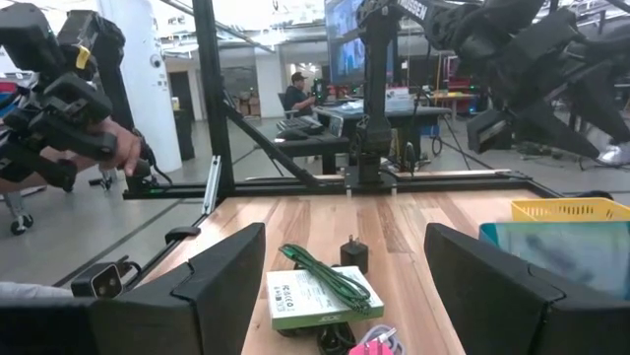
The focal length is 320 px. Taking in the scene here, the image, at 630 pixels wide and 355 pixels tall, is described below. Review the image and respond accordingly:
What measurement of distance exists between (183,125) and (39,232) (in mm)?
2055

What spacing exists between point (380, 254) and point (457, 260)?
1.403ft

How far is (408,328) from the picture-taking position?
0.344m

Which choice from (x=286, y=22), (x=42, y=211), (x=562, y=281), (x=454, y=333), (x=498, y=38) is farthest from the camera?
(x=286, y=22)

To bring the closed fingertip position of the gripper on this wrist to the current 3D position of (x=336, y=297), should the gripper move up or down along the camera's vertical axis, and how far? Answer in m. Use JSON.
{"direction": "down", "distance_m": 0.105}

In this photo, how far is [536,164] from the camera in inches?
146.58

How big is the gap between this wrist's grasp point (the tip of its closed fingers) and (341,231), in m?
0.488

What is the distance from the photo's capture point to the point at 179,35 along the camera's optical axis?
14.351 ft

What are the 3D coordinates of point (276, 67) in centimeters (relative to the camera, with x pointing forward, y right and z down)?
(446.6, -55.5, -157.0)

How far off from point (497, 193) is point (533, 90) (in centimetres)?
44.4

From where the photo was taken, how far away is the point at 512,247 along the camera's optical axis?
39.6cm

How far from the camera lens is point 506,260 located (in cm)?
7.6

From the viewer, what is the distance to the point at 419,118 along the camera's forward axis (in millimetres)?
1256

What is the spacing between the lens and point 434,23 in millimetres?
454

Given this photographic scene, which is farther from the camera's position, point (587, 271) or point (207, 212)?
point (207, 212)

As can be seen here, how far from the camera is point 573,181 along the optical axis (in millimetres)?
3108

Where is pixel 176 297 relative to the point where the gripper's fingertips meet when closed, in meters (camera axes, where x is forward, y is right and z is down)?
(-0.051, -0.036, 0.003)

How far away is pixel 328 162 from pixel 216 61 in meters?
0.609

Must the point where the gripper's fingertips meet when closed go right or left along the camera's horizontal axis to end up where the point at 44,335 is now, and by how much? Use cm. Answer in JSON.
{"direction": "left", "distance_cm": 4.1}

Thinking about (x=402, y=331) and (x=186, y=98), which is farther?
(x=186, y=98)

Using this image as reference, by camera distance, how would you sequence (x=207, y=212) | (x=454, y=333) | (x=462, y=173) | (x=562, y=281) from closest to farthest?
(x=562, y=281) < (x=454, y=333) < (x=207, y=212) < (x=462, y=173)

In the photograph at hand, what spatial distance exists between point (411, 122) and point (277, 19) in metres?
3.812

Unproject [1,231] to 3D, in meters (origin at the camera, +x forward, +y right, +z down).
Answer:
(2.807, -2.783, 0.453)

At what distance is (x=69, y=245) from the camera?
248.2 centimetres

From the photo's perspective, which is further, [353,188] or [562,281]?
[353,188]

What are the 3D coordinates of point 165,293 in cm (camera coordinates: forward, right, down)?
(6.0, -2.8, 2.1)

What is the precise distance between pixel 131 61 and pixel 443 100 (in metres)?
3.778
